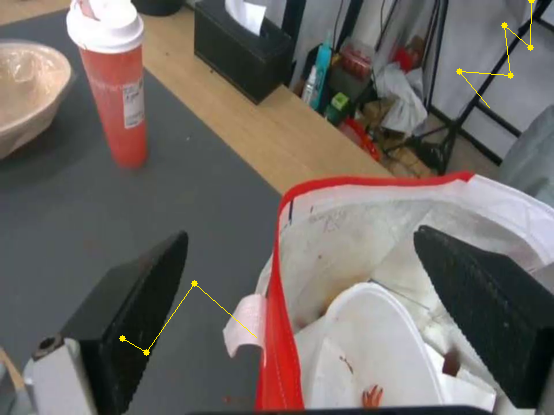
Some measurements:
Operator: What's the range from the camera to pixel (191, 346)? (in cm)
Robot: 38.0 cm
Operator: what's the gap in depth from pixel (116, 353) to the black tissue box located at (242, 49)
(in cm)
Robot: 54.4 cm
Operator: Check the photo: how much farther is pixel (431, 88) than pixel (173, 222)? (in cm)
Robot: 187.7 cm
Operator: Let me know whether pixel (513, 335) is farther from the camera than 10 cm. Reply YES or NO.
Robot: NO
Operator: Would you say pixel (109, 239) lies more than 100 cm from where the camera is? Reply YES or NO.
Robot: NO
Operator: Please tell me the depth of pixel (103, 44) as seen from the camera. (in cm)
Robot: 34.4 cm
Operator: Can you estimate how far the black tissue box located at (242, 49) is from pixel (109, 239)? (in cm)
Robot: 40.2 cm
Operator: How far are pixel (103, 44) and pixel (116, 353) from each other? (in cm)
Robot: 37.0 cm
